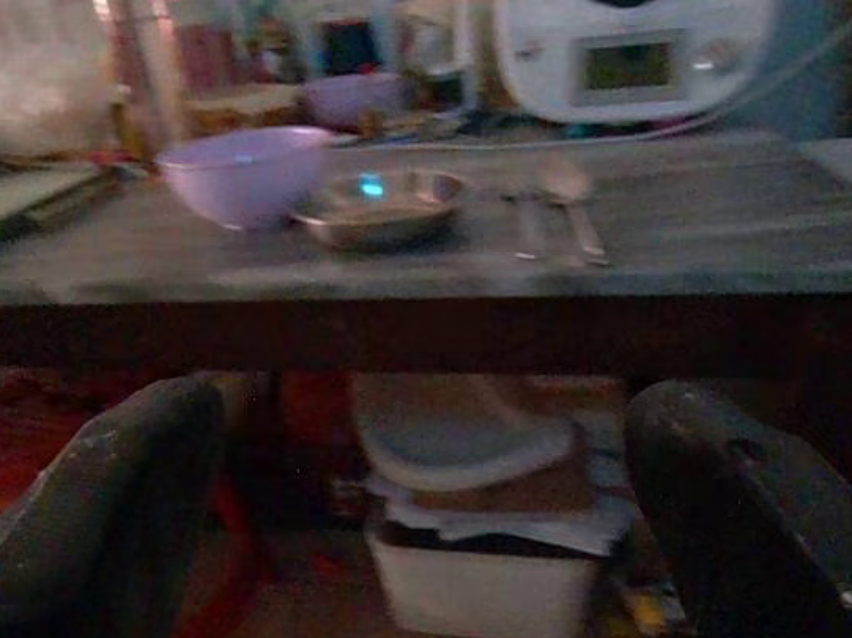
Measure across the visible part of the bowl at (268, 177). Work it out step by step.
Physical span: about 12.0 cm
Edge pixels: (171, 186), (322, 173)
Apparent span = sqrt((322 - 171)^2 + (186 - 173)^2) = 152 px
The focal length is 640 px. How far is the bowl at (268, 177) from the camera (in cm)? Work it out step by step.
Depth = focal length * physical span / apparent span = 640 * 12.0 / 152 = 50.5 cm
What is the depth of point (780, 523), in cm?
6.4
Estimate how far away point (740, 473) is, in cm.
7.1
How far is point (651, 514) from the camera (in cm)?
9.3
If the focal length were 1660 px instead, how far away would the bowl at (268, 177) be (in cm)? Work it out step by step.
Depth = focal length * physical span / apparent span = 1660 * 12.0 / 152 = 131.1 cm
